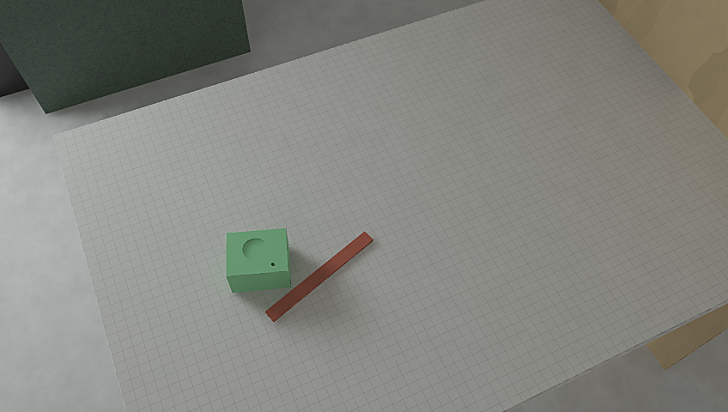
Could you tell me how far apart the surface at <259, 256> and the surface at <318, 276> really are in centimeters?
10.1 centimeters

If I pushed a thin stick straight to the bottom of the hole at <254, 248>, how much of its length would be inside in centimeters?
0.4 centimeters

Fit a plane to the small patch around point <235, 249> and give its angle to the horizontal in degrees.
0°

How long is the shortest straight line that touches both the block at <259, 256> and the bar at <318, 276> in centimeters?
0.6 centimeters

